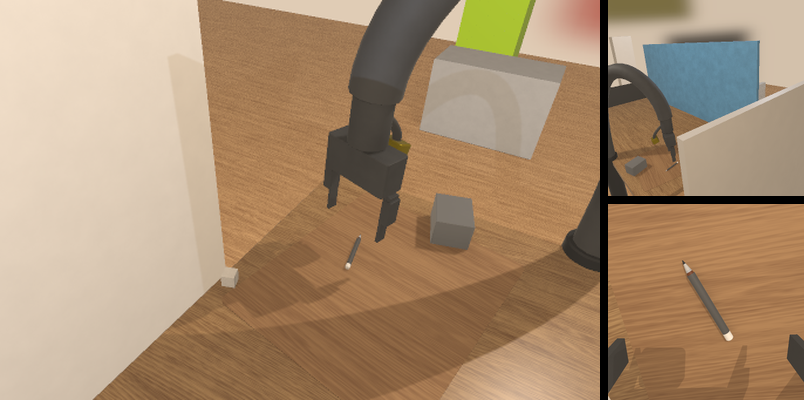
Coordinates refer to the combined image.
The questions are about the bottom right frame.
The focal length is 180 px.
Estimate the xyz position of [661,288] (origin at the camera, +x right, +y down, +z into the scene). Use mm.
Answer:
(-41, -12, 172)

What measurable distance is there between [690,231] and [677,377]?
152 millimetres

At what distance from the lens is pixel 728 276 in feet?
0.550

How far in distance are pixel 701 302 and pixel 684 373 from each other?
0.084m

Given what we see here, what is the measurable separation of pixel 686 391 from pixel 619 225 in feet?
0.599

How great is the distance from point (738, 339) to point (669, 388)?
9.7cm

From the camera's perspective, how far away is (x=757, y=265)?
0.164 m

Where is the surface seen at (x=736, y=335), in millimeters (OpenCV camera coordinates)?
(30, 34, 187)

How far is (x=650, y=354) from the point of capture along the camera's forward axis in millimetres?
195

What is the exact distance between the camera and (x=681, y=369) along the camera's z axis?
200 mm

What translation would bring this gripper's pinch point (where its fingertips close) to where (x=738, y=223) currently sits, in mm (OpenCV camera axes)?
(26, -94, 39)

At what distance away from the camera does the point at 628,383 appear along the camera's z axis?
0.209 m

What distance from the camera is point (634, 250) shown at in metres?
0.161

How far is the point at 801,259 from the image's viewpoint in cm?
16.2

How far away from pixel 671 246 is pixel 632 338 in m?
0.102

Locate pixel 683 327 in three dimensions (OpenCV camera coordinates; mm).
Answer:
(-23, 25, 184)

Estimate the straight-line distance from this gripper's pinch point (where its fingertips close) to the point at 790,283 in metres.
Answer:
0.105

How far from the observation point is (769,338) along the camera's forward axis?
18.7cm

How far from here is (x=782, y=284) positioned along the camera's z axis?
0.556ft

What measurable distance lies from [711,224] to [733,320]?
0.090m
